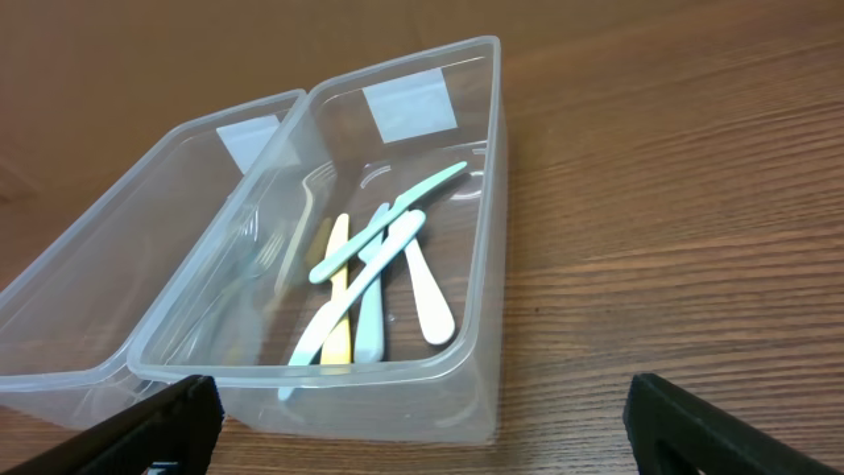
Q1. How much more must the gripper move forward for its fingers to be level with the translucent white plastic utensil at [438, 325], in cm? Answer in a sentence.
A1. The translucent white plastic utensil at [438, 325] lies ahead of the gripper tips, along the gripper axis, by 15.9 cm.

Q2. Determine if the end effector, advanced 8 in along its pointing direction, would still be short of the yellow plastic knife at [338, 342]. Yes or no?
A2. no

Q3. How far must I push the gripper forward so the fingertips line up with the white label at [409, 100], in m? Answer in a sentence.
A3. The approach depth from the fingertips to the white label at [409, 100] is about 0.362 m.

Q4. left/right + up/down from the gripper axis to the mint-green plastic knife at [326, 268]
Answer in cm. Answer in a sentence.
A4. The sideways and vertical offset from the gripper's axis to the mint-green plastic knife at [326, 268] is 7.8 cm left and 10.1 cm down.

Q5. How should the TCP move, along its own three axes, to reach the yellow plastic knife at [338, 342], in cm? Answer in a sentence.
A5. The TCP reaches the yellow plastic knife at [338, 342] after a tool-frame translation of 5.7 cm left, 11.9 cm down and 16.7 cm forward.

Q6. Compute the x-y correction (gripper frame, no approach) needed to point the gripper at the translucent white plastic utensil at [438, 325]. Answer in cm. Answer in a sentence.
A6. The in-plane displacement from the gripper axis to the translucent white plastic utensil at [438, 325] amounts to 1.2 cm right and 9.8 cm down.

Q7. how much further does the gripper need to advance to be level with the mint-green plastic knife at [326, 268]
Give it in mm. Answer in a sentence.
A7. The approach depth from the fingertips to the mint-green plastic knife at [326, 268] is about 239 mm.

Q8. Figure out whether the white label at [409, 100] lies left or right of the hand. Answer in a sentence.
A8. With respect to the fingers, the white label at [409, 100] is located on the left.

